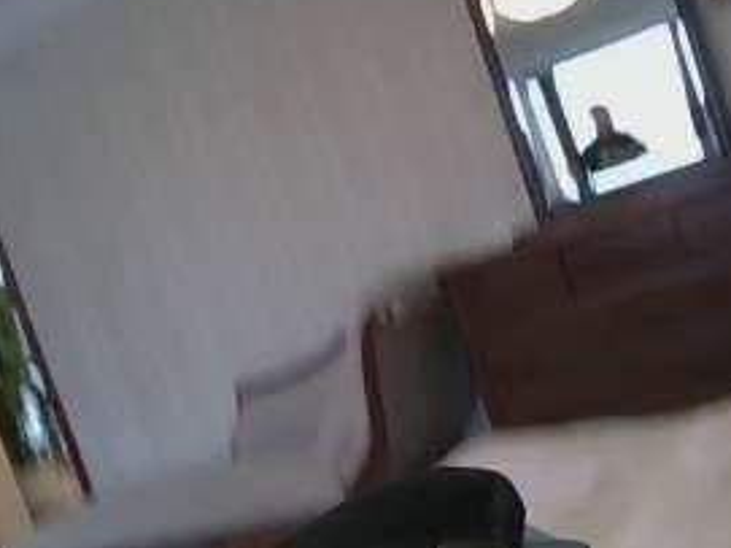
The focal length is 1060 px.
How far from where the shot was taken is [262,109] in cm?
396.1

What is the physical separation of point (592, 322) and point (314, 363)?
4.264 feet

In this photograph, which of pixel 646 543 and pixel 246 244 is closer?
pixel 646 543

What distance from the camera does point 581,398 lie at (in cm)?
311.3

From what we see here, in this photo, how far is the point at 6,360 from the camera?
4956 millimetres

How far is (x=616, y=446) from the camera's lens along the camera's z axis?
4.629 ft

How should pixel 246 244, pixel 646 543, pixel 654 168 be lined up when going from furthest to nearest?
pixel 246 244
pixel 654 168
pixel 646 543

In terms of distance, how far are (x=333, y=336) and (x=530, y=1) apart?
1413mm

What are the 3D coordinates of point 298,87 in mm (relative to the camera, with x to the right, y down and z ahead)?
(-237, -672, 3883)

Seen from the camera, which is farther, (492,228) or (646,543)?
(492,228)

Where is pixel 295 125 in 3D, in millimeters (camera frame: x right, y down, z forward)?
(-249, -540, 3915)

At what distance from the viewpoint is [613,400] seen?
306.2 centimetres

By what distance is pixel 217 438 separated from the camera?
14.151ft

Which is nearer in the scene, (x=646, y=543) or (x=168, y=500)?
(x=646, y=543)

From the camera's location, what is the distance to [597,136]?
3.408 meters

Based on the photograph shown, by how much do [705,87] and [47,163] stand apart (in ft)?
8.697

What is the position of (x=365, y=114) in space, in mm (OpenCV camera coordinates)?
(6, -564, 3785)

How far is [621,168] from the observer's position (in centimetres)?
339.3

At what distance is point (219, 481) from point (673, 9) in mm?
2214

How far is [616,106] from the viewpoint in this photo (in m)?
3.364

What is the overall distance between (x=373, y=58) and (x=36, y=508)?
3080 millimetres

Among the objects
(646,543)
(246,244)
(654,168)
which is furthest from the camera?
(246,244)

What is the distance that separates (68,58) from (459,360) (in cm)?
202.9
